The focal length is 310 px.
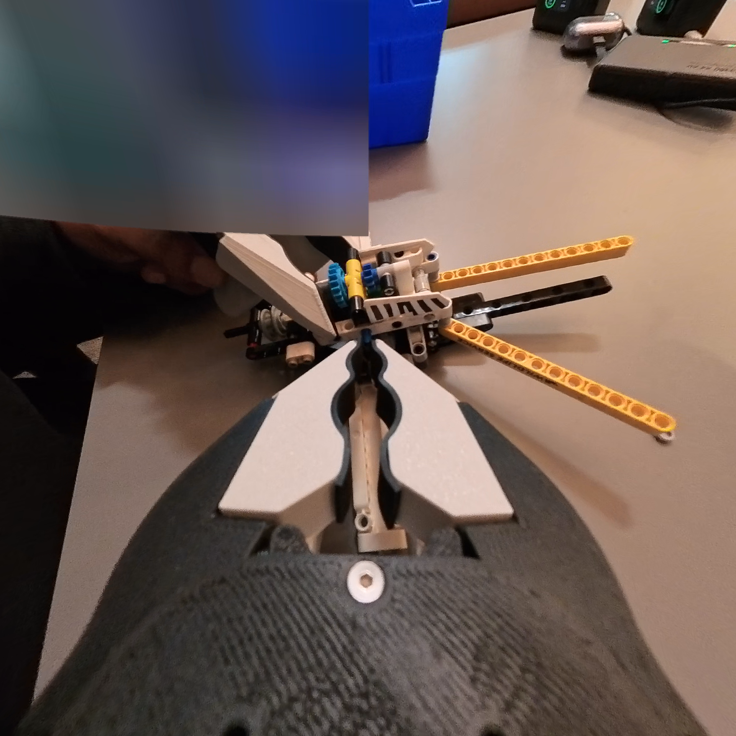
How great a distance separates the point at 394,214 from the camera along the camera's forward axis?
25.9 cm

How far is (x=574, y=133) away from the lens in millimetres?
287

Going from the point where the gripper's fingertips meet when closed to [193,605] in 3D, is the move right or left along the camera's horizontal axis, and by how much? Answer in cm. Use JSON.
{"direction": "left", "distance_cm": 2.7}

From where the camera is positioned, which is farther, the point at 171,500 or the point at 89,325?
the point at 89,325

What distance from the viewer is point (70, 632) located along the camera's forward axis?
14.1cm

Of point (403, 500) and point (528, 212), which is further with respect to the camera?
point (528, 212)

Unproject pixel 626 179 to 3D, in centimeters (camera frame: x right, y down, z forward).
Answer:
(20.9, -15.2, 25.0)

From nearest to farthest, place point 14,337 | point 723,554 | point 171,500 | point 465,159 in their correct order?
point 171,500
point 723,554
point 14,337
point 465,159

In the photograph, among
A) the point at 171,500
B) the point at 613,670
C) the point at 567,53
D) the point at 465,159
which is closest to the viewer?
the point at 613,670

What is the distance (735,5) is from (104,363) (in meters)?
0.789

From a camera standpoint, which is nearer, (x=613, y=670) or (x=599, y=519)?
(x=613, y=670)

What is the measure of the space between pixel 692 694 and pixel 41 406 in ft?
1.277

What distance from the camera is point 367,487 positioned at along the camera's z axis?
0.495 ft

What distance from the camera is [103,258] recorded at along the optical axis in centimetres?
18.8

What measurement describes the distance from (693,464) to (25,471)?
352 mm

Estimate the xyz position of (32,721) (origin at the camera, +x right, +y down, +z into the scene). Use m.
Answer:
(-0.043, 0.045, 0.040)

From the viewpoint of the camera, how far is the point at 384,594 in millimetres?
49

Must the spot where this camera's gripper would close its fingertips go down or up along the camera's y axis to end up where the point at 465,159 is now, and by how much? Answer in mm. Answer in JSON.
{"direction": "up", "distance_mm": 178}

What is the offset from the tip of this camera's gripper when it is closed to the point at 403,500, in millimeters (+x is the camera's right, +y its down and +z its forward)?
(8, 45, -82)

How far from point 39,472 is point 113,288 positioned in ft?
0.402

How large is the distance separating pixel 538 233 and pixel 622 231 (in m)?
0.057

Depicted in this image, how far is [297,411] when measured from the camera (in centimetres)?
9.0

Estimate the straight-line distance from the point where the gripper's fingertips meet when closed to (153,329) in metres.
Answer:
0.171

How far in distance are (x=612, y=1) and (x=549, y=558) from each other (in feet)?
2.356

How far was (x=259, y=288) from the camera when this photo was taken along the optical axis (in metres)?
0.142

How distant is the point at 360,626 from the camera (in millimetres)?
45

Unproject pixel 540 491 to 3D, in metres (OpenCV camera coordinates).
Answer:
(0.038, 0.027, 0.068)
